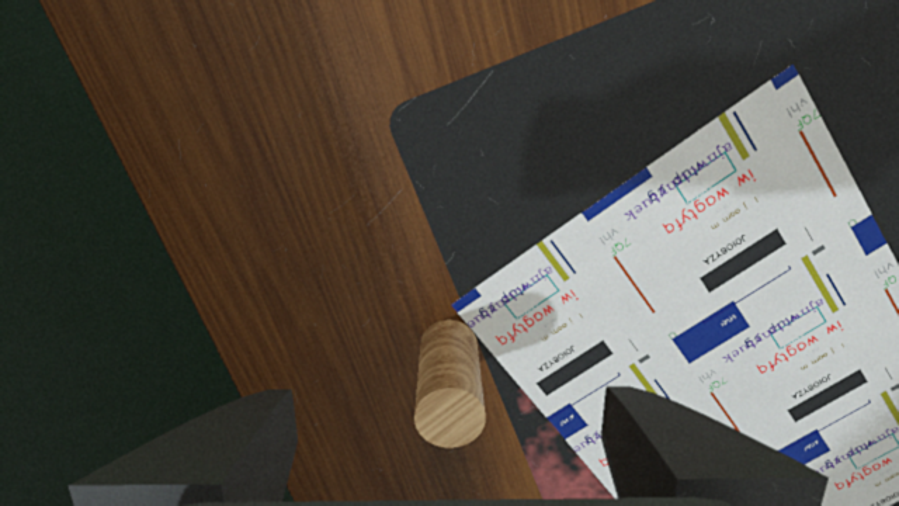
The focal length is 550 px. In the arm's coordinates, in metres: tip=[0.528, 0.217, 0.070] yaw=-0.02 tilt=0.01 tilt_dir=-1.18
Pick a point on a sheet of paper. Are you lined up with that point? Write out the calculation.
Sheet of paper: at (719, 300)
Spot straight below the gripper: (446, 254)
Gap right in the image ≈ 0.154 m
Gap up in the image ≈ -0.030 m
Image right, in the arm's axes = (cos(yaw), sin(yaw)) = (cos(-0.02), sin(-0.02)) = (1.000, -0.020)
Image up, in the arm's axes = (-sin(yaw), cos(yaw)) = (0.020, 1.000)
Move = gap right * image right + gap up * image up = 0.154 * (1.000, -0.020) + (-0.030) * (0.020, 1.000) = (0.153, -0.033) m
New position = tip + move = (0.528, 0.217) + (0.153, -0.033) = (0.681, 0.184) m
Length of the move = sqrt(0.153^2 + (-0.033)^2) = 0.157 m
Lined up (within 0.02 m)? 0.157 >= 0.02, so no
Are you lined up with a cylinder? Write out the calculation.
Cylinder: at (450, 385)
Spot straight below the gripper: (446, 254)
Gap right in the image ≈ 0.001 m
Gap up in the image ≈ -0.040 m
Image right, in the arm's axes = (cos(yaw), sin(yaw)) = (cos(-0.02), sin(-0.02)) = (1.000, -0.020)
Image up, in the arm's axes = (-sin(yaw), cos(yaw)) = (0.020, 1.000)
Move = gap right * image right + gap up * image up = 0.001 * (1.000, -0.020) + (-0.040) * (0.020, 1.000) = (0.000, -0.040) m
New position = tip + move = (0.528, 0.217) + (0.000, -0.040) = (0.528, 0.177) m
Length of the move = sqrt(0.000^2 + (-0.040)^2) = 0.040 m
Lined up (within 0.02 m)? 0.040 >= 0.02, so no
